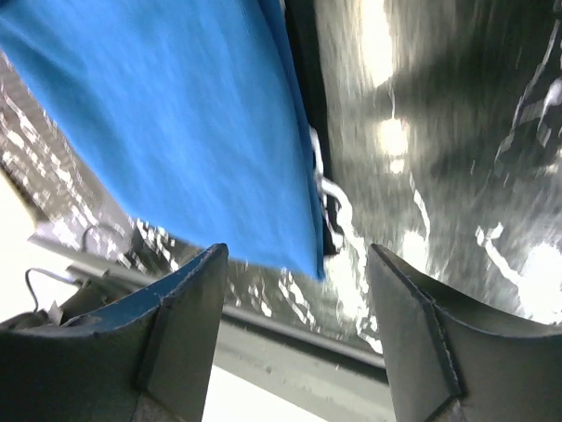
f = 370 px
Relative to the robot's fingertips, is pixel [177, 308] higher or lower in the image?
In the image, pixel [177, 308] appears lower than the robot's fingertips.
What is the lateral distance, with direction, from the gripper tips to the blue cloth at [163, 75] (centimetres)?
Should be 7.1 cm to the left.
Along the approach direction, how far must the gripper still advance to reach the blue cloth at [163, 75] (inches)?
Around 3.7 in forward.
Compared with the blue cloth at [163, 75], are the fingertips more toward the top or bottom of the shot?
The fingertips are nearer the bottom of the shot than the blue cloth at [163, 75].
